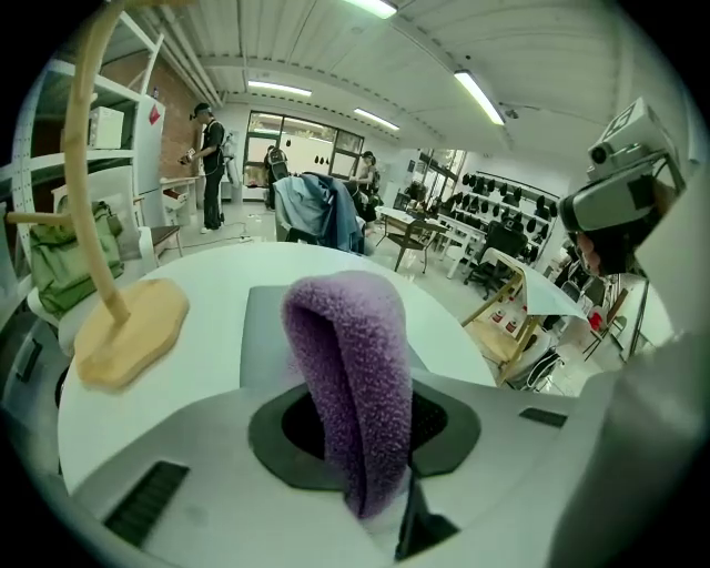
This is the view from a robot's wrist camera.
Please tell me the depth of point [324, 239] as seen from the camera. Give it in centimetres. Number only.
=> 86.2
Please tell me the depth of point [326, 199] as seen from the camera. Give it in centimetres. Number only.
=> 73.3
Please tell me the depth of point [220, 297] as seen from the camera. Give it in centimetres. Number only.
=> 16.9
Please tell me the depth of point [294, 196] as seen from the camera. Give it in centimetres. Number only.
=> 71.9
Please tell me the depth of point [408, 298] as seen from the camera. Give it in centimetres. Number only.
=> 26.1
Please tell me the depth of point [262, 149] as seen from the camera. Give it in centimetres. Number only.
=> 348.8
